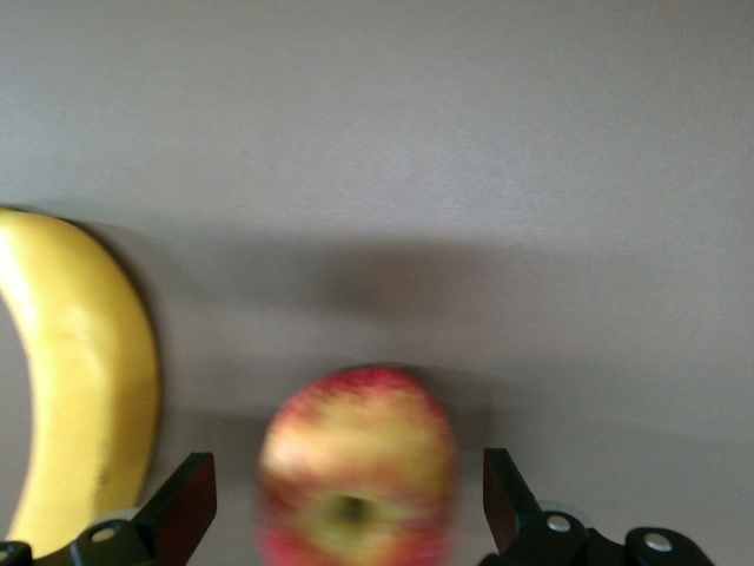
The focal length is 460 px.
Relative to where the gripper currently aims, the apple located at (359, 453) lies 0.4 cm to the right and 1.3 cm up.
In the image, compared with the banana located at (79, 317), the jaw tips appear lower.
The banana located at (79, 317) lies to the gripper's left.
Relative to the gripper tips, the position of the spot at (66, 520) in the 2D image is lower.
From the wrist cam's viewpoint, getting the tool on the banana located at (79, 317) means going up.
